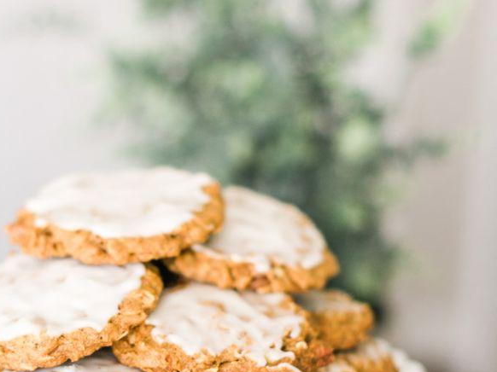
which one closer to camera, the cookie at (119, 216) or the blurred greenery?
The cookie.

Compute the real length of the cookie at (119, 216). Report lengths in m.
0.094 metres.

Work out how far the iced cookie at (225, 340) is from the stack of cookies at (150, 347). Report lengths in m.
0.031 metres.

Can you tell how far the iced cookie at (225, 340) is from the camera? Report lengths in m.
0.612 metres.

